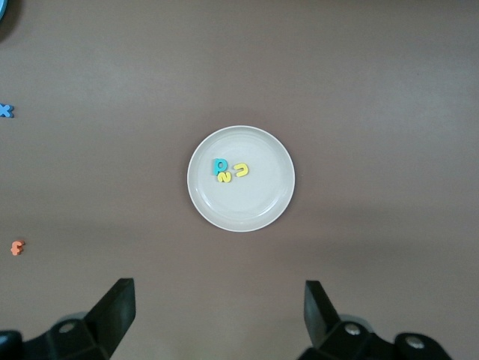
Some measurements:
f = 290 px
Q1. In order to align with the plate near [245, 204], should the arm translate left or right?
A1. right

